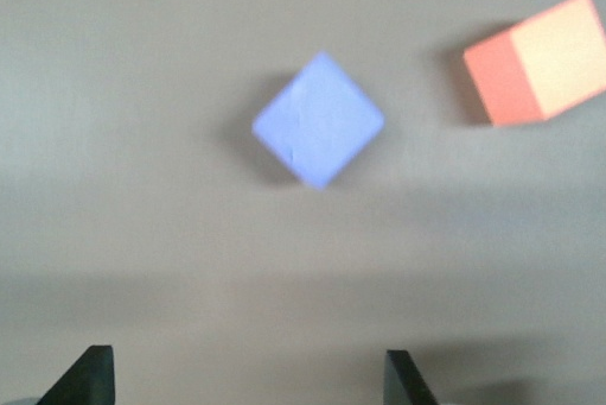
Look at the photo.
**Question:** You're looking through the wrist camera. How would you move to aim straight at the purple-blue block at <318, 122> (cm)?
**Answer:** 3.4 cm to the right, then 9.8 cm up.

**Question:** How far are the tips of the gripper jaws from the orange block at <540, 68> (cm)?
**Answer:** ~26.6 cm.

**Question:** Along the approach direction, how far is the purple-blue block at <318, 122> past the fingertips (cm)?
**Answer:** ~12.7 cm.

